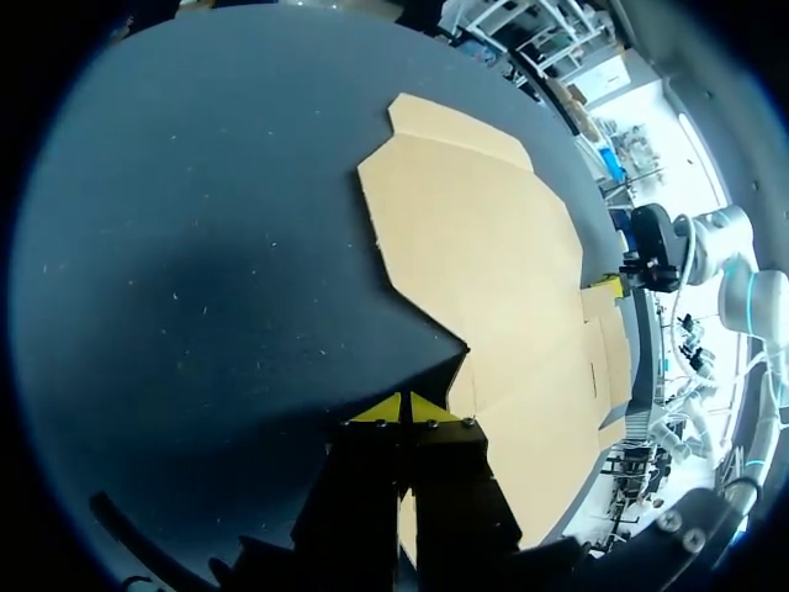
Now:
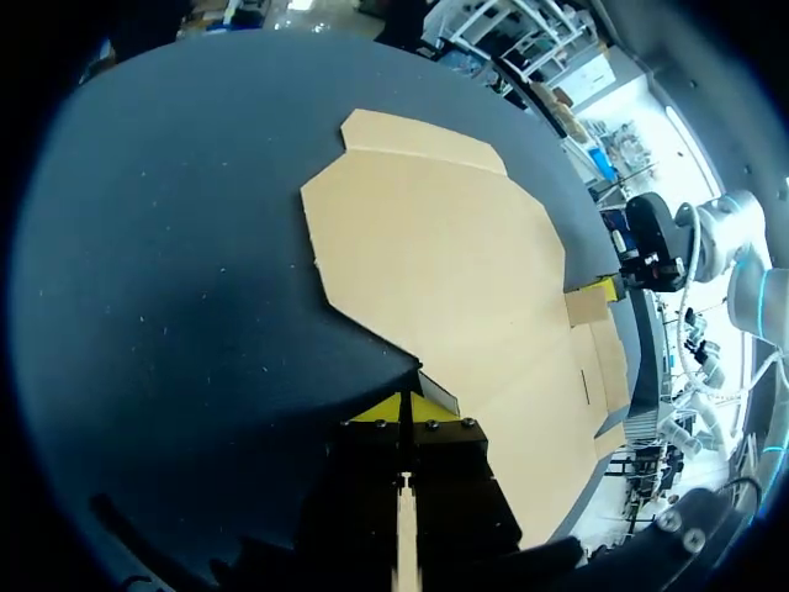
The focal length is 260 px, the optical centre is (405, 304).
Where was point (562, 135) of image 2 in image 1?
[575, 132]
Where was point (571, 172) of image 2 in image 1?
[584, 170]
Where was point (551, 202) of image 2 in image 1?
[570, 200]
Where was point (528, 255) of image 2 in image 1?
[551, 251]
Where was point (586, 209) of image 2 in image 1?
[598, 207]
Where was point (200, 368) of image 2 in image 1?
[248, 352]
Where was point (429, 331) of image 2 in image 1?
[474, 317]
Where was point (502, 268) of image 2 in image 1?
[531, 261]
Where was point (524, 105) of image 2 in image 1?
[537, 98]
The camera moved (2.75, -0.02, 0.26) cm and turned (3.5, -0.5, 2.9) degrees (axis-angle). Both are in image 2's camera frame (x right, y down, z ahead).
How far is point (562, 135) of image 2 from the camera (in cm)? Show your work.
In image 1: (575, 132)
Lens distortion: too large to triangulate
Depth by eye ≈ 87.4 cm
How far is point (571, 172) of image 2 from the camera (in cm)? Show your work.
In image 1: (584, 170)
Lens distortion: too large to triangulate
Depth by eye ≈ 47.7 cm
